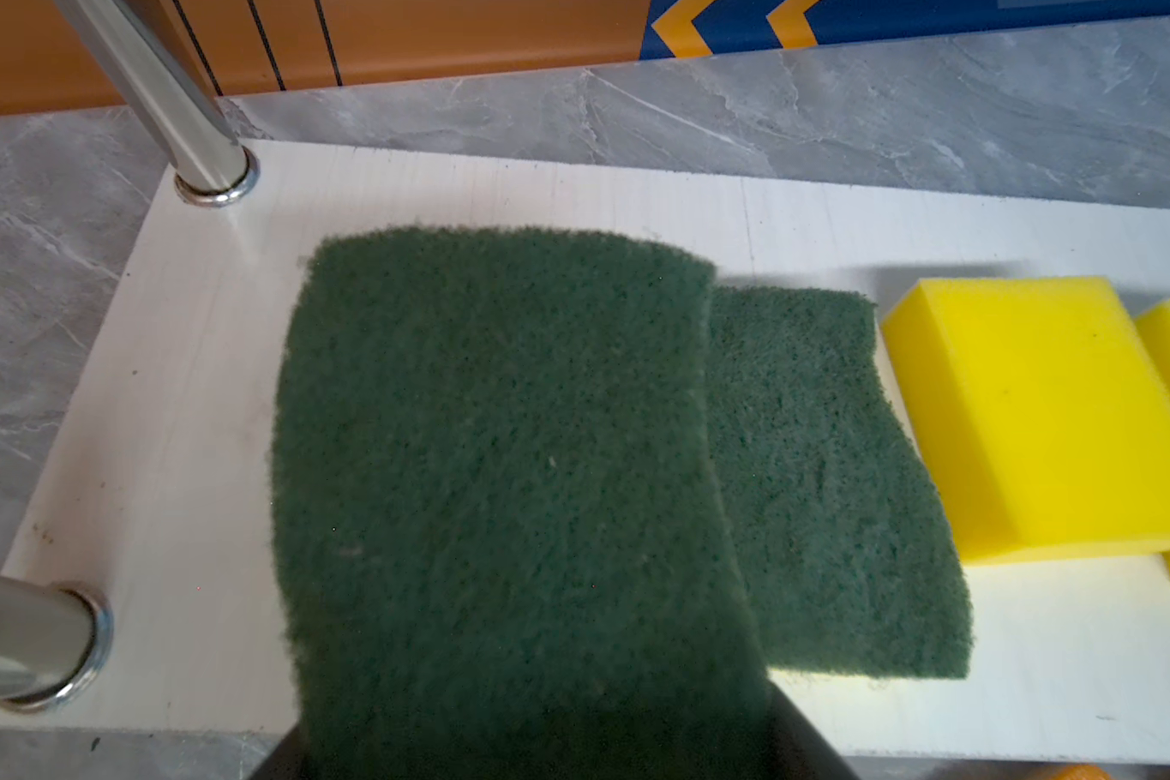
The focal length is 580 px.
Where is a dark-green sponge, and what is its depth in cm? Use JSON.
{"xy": [524, 630], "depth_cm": 8.1}
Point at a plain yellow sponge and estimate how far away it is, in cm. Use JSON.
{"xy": [1066, 466], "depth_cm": 17.0}
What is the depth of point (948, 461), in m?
0.183
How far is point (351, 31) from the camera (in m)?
0.347
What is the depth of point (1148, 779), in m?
0.219
